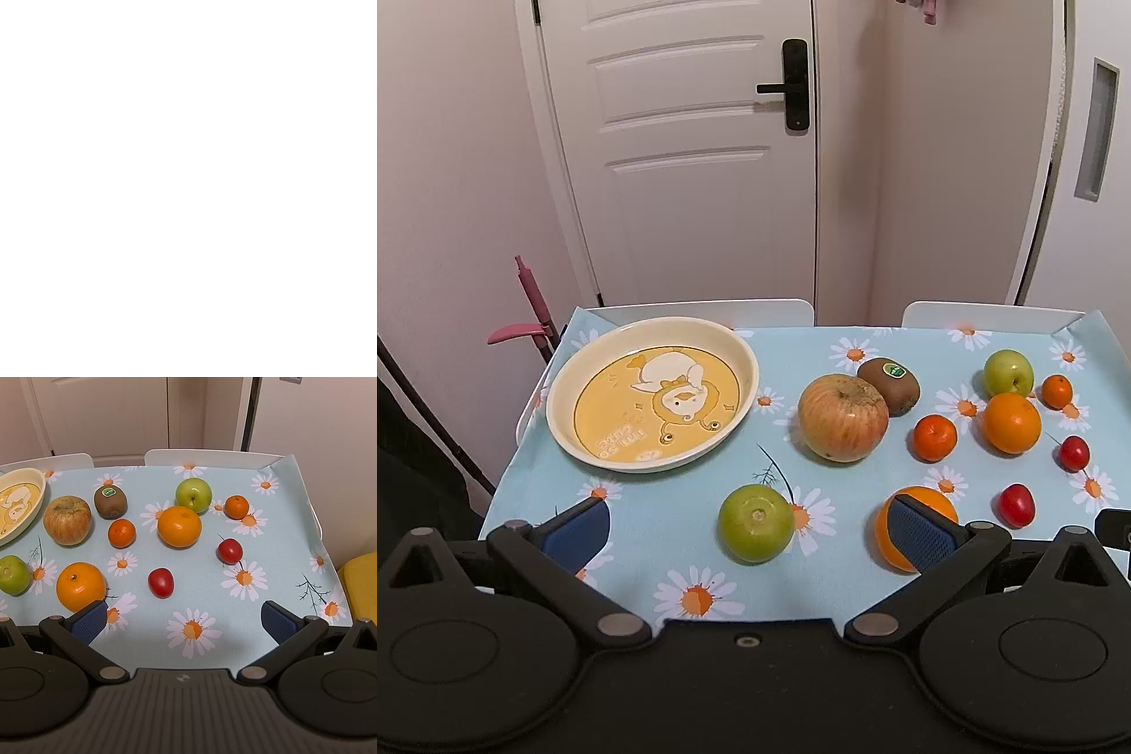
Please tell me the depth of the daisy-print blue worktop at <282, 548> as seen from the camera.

342 mm

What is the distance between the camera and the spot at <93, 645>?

258 mm

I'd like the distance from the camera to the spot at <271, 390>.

349 mm

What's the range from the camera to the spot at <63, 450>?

1260 mm

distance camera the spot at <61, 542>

300 mm

